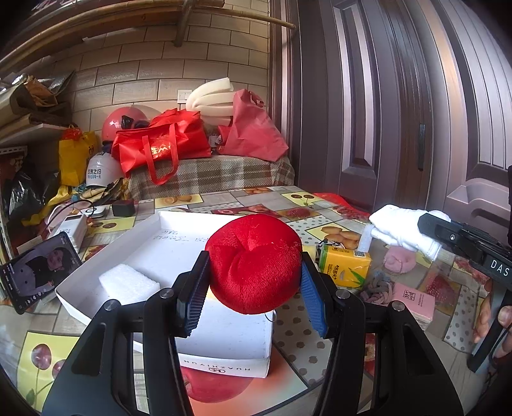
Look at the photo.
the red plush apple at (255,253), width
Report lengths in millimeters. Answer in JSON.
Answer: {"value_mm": 50}
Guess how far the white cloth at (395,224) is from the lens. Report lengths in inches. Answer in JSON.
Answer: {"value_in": 6.0}
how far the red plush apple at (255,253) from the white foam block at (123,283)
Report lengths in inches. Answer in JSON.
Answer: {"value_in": 8.0}
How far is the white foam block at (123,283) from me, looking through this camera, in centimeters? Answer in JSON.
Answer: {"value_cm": 19.9}
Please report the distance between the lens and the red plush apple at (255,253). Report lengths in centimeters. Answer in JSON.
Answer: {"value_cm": 10.5}
